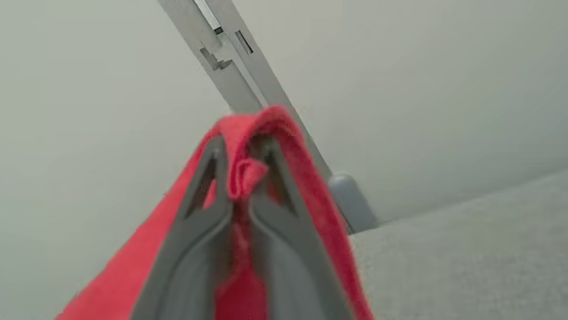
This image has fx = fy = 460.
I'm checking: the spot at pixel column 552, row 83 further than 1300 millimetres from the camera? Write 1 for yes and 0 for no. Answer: 0
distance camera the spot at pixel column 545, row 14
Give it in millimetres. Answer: 545 millimetres
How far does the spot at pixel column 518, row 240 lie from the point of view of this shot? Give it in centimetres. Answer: 33.9 centimetres
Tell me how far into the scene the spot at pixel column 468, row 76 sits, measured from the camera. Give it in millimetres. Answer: 593 millimetres
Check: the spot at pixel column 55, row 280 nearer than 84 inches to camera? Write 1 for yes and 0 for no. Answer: 1
